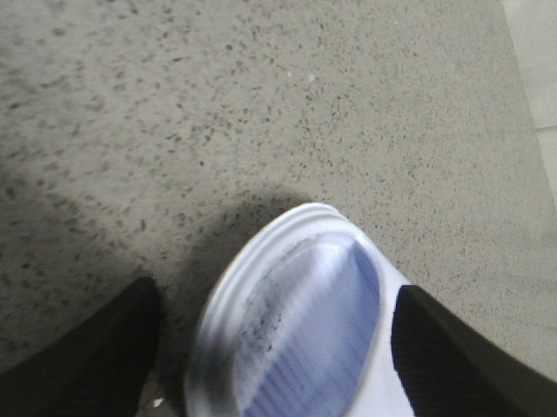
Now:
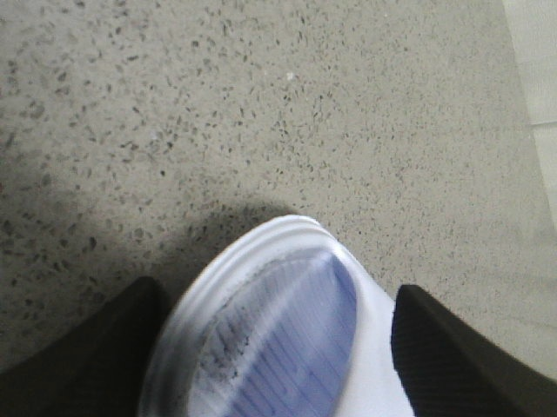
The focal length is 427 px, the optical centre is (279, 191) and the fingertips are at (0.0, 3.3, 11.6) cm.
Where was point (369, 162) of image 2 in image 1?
[383, 160]
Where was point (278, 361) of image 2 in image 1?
[308, 342]
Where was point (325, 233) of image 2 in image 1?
[345, 219]
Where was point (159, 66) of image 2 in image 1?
[199, 67]
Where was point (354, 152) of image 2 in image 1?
[369, 150]
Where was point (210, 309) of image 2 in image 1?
[245, 291]
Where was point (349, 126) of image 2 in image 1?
[364, 125]
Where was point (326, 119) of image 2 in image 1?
[344, 118]
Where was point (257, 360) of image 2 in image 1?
[288, 339]
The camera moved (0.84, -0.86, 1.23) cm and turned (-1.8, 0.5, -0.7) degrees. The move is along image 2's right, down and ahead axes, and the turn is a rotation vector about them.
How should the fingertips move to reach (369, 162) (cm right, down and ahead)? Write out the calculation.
Same point in image 1: (383, 160)
Lens distortion: small
Without the rotation = (383, 160) rotated by (1.8, -0.5, 0.7) degrees = (380, 148)
Parallax in y = 148 - 162 = -14 px
Pixels from centre = 148 - 191 = -43 px
Depth = (focal length * move down - pixels from centre * move ahead) / parallax = (427 * (-0.86) - (-43) * 1.23) / (-14) = (-367.22 - (-52.89)) / (-14) = -314.33 / (-14) = 22.5 cm
Right of the camera = (x - centre x) * depth / focal length = (369 - 279) * 22.5 / 427 = 4.7 cm
Down from the camera = (y - centre y) * depth / focal length = (162 - 191) * 22.5 / 427 = -1.5 cm
Offset = (right, down, depth) - fingertips = (4.7, -1.5, 22.5) - (0.0, 3.3, 11.6) = (4.7, -4.8, 10.9) cm
If I closed now, would that point be between the fingertips? no
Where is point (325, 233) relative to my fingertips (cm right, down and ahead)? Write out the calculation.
Same point in image 1: (345, 219)
Lens distortion: small
Without the rotation = (345, 219) rotated by (1.8, -0.5, 0.7) degrees = (341, 206)
Parallax in y = 206 - 233 = -27 px
Pixels from centre = 206 - 191 = 15 px
Depth = (focal length * move down - pixels from centre * move ahead) / parallax = (427 * (-0.86) - 15 * 1.23) / (-27) = (-367.22 - 18.45) / (-27) = -385.67 / (-27) = 14.3 cm
Right of the camera = (x - centre x) * depth / focal length = (325 - 279) * 14.3 / 427 = 1.5 cm
Down from the camera = (y - centre y) * depth / focal length = (233 - 191) * 14.3 / 427 = 1.4 cm
Offset = (right, down, depth) - fingertips = (1.5, 1.4, 14.3) - (0.0, 3.3, 11.6) = (1.5, -1.9, 2.7) cm
If I closed now, would that point be between the fingertips? no
